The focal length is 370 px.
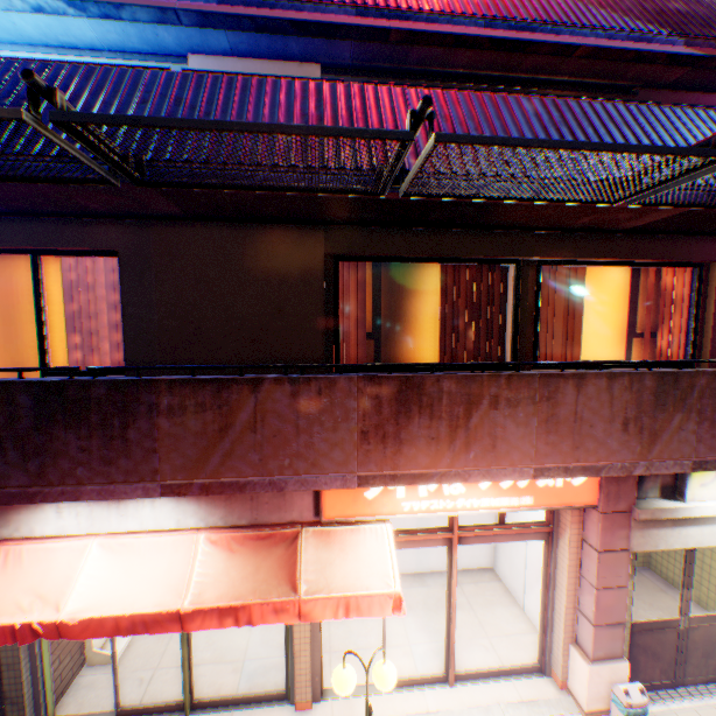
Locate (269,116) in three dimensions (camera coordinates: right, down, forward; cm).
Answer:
(-98, -268, 417)

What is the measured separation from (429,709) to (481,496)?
141 inches

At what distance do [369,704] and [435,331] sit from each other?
4.62 m

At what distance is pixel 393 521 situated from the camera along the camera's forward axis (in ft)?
28.5

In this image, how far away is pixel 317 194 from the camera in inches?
146

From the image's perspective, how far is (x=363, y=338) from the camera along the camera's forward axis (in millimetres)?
5562

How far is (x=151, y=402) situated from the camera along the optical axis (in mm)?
3683

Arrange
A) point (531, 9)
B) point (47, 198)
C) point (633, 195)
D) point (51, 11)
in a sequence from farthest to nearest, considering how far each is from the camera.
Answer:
point (531, 9), point (51, 11), point (47, 198), point (633, 195)

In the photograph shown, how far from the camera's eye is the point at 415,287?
5.85 meters

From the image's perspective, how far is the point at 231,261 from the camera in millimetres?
4916

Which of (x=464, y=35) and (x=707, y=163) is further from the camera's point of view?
(x=464, y=35)

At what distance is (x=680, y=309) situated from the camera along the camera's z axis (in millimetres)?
6061

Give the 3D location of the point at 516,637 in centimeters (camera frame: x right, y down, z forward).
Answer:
(301, 534, 706)

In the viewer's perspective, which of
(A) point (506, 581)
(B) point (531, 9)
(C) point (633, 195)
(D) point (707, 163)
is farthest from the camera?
(A) point (506, 581)

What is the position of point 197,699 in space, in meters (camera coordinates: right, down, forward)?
(-2.49, 5.29, 5.74)

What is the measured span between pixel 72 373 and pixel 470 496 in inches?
196

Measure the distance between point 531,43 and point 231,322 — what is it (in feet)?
20.4

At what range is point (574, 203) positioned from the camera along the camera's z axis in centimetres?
399

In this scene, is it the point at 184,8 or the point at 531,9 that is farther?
the point at 531,9

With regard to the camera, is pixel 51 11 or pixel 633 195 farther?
pixel 51 11

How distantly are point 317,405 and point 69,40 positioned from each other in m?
7.27

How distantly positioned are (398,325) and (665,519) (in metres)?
4.87

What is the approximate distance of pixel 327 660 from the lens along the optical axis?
6572 mm
